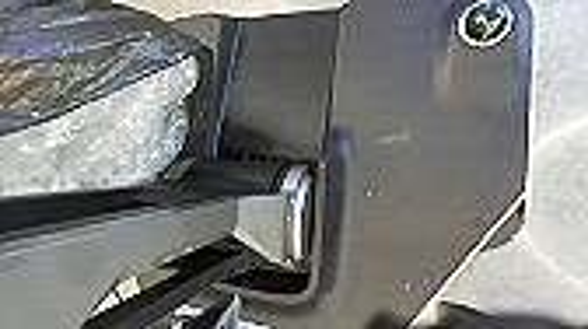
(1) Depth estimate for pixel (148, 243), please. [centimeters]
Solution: Maybe 18.4 centimeters.
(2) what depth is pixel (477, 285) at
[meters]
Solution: About 0.617 meters from the camera.
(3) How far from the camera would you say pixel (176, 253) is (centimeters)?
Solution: Around 20.3 centimeters.
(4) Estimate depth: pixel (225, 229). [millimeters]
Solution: Estimated at 246 millimeters.
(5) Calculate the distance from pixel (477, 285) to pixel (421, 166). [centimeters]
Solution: About 39.9 centimeters, straight-line.
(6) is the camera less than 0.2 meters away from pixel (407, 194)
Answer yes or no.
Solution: no
